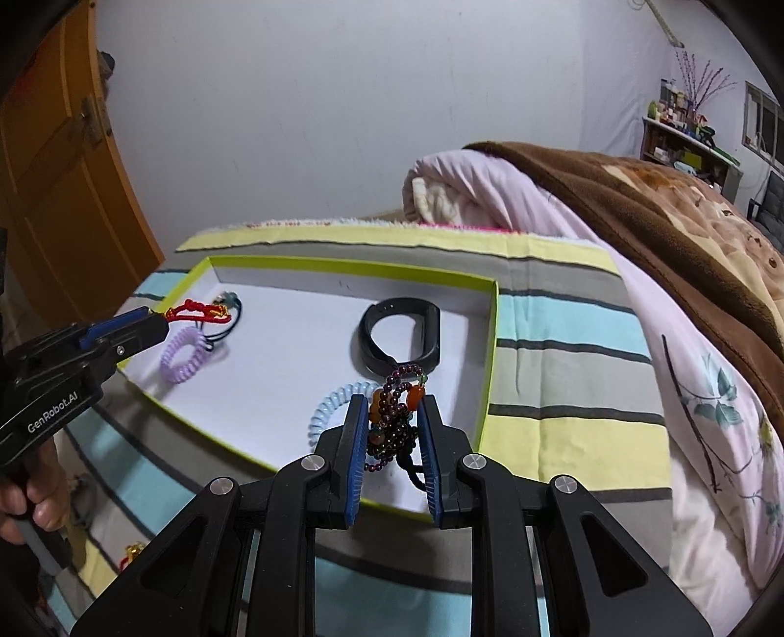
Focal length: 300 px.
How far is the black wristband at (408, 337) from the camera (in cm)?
19.3
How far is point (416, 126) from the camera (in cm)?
103.1
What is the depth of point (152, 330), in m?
0.14
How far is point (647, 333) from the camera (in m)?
0.24
